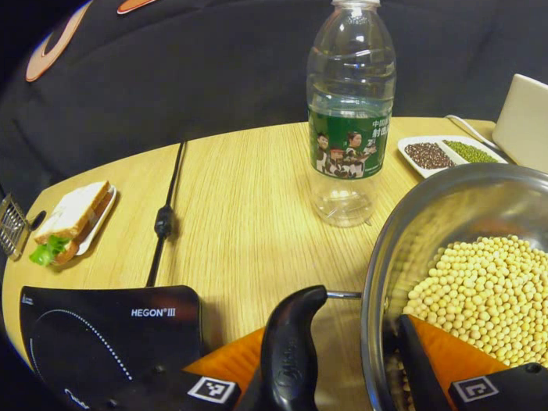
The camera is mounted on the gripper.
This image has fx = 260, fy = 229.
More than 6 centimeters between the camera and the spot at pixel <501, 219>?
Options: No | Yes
Yes
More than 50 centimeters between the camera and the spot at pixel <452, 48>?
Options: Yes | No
No
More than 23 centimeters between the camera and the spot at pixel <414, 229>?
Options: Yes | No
No
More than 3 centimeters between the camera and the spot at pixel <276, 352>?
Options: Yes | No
Yes
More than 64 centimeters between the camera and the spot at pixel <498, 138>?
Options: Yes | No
No
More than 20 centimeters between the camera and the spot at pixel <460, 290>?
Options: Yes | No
No
